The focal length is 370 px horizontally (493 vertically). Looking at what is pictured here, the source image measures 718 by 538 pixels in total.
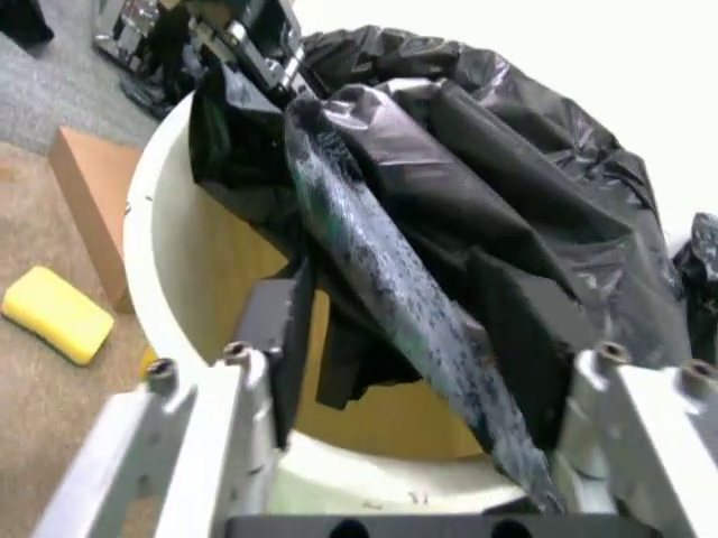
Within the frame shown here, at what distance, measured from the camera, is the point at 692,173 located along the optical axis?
1.290 feet

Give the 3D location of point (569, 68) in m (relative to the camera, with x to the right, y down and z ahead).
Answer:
(0.282, -0.200, 0.472)

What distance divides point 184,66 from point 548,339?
3.821 feet

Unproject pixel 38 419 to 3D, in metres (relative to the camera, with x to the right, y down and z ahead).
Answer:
(-0.373, 0.131, 0.428)

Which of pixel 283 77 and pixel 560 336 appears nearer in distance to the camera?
pixel 560 336

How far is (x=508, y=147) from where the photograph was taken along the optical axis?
15.9cm

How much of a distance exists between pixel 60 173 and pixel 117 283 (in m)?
0.216

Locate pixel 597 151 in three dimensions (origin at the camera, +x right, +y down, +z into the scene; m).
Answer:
(0.112, -0.041, 0.166)

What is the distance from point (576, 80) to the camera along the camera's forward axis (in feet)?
1.532

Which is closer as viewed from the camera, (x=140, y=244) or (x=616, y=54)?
(x=140, y=244)

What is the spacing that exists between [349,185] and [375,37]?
0.576 ft

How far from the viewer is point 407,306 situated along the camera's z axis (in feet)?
0.395

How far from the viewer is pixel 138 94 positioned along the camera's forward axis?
1.008m

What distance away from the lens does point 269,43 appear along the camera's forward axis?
220 millimetres

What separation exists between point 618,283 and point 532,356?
0.252ft

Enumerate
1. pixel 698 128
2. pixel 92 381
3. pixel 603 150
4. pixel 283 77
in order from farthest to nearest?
pixel 92 381
pixel 698 128
pixel 283 77
pixel 603 150

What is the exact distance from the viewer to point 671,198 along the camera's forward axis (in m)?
0.400

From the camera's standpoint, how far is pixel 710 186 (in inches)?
15.12

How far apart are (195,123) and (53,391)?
0.435 meters

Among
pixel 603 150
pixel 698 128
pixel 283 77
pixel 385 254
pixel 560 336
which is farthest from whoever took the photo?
pixel 698 128

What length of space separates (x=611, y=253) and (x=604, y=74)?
0.409 m

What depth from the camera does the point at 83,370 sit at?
0.498 meters

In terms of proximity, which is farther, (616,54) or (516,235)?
(616,54)
